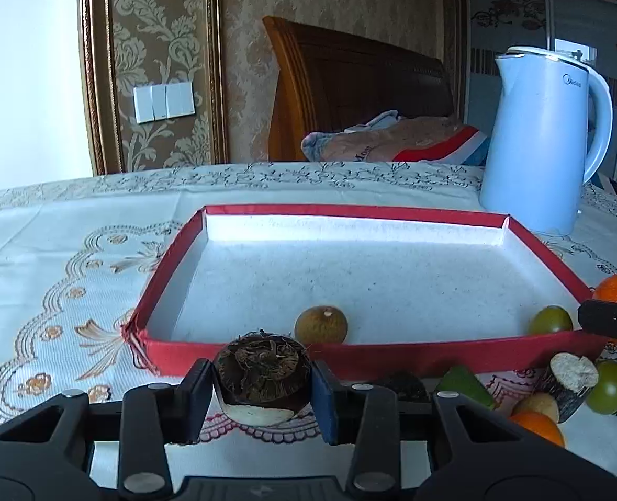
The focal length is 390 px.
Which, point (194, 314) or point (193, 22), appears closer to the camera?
point (194, 314)

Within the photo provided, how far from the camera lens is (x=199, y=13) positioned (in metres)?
0.881

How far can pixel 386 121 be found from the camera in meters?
1.583

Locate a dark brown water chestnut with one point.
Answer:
[262, 378]

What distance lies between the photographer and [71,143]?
73.8 cm

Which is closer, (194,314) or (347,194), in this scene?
(194,314)

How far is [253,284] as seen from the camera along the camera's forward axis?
0.985 feet

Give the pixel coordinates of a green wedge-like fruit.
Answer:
(463, 386)

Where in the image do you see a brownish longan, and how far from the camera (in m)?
(320, 325), 0.220 m

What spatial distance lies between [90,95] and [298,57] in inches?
27.44

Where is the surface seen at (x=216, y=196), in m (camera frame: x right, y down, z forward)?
(-0.114, -0.069, 0.481)

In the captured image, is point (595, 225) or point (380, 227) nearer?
point (380, 227)

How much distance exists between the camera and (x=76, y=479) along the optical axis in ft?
0.164

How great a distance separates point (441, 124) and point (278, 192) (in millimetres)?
1570

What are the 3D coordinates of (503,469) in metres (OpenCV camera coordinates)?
(0.038, 0.040, 0.059)

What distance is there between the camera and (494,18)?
2.889m

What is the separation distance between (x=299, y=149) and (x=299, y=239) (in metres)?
0.924

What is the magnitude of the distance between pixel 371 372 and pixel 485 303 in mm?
139

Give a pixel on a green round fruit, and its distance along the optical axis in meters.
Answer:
(549, 320), 0.222 meters

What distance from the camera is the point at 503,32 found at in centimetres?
290.1

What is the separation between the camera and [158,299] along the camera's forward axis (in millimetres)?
238
